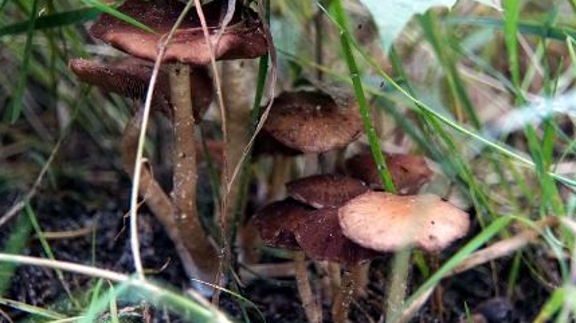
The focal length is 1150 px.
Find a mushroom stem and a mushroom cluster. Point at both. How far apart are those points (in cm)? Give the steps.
Mushroom stem: at (189, 177), depth ≈ 29.0 cm
Mushroom cluster: at (288, 130), depth ≈ 27.7 cm
Gap in the image plane ≈ 2.8 cm
Depth gap = 29.0 − 27.7 = 1.3 cm
Distance = √(gap in the image plane² + depth gap²) = √(2.8² + 1.3²) = 3.1 cm
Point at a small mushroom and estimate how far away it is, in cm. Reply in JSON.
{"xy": [395, 236], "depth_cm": 23.4}
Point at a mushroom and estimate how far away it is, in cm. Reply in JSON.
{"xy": [181, 102], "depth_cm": 27.7}
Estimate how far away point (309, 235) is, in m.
0.26
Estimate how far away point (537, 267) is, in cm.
31.0
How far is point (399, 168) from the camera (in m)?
0.29
